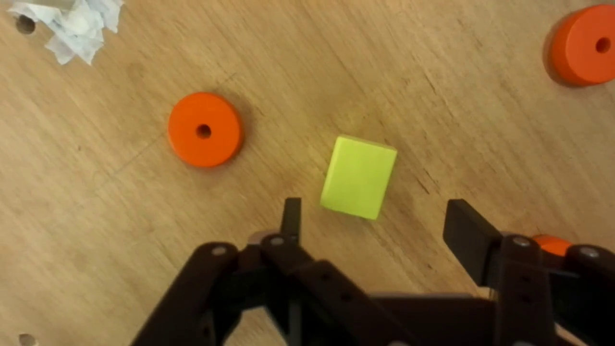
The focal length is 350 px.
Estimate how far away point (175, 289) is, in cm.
9.5
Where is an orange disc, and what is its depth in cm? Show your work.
Position in the image: (205, 131)
Endpoints: (193, 94), (216, 165)
Size in pixels = √((216 − 193)² + (165 − 94)²) = 75 px
Actual size ≈ 3.6 cm
Depth = focal length × actual size / size in pixels = 350 × 3.6 / 75 = 16.8 cm
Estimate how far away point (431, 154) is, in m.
0.188
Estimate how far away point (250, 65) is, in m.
0.177
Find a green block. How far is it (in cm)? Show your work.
Position in the image: (362, 157)
Endpoints: (348, 213), (367, 141)
Size in pixels = √((367 − 348)² + (213 − 141)²) = 74 px
Actual size ≈ 3.5 cm
Depth = focal length × actual size / size in pixels = 350 × 3.5 / 74 = 16.6 cm
